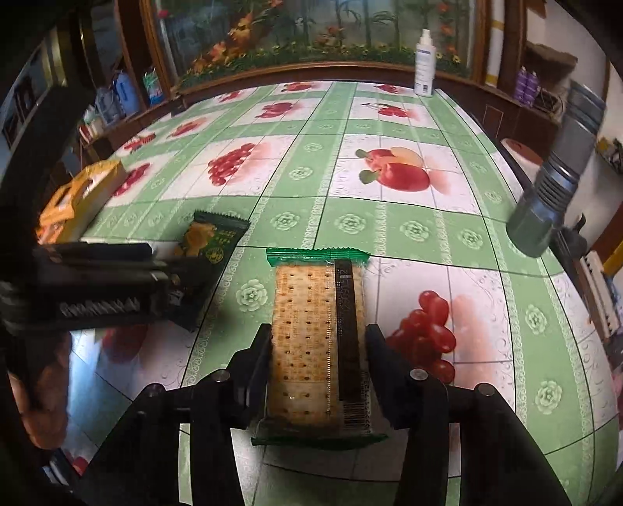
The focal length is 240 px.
Farther one, the spot at (383, 157) or the spot at (338, 62)?
Answer:
The spot at (338, 62).
I need the depth offset of the spot at (388, 317) relative to the spot at (243, 456), please. Give it in cm.
Answer:
4.2 cm.
The spot at (221, 284) — depth in cm?
Answer:
15.7 cm.
Please tell me the depth of the spot at (278, 433) as seen from the camera. Give it in cm.
Answer:
8.4 cm.
What's the depth to the spot at (311, 140) in cm?
Answer:
26.9 cm.
